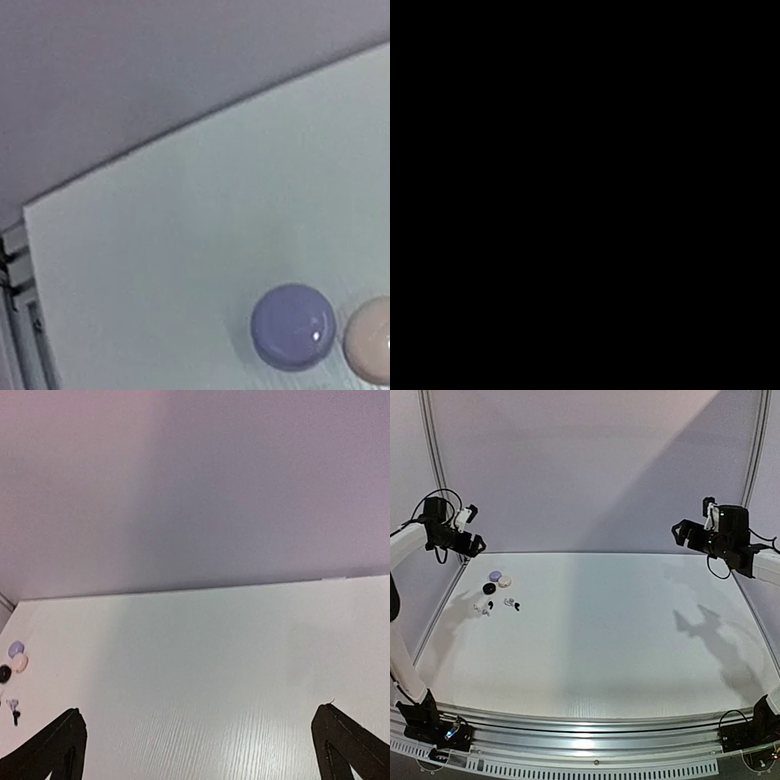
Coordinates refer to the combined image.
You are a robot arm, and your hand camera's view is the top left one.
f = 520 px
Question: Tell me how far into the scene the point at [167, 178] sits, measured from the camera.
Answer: about 37.0 centimeters

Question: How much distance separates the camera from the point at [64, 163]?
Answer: about 37.9 centimeters

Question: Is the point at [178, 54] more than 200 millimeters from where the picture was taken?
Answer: yes

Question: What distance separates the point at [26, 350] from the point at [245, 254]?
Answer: about 19.1 centimeters

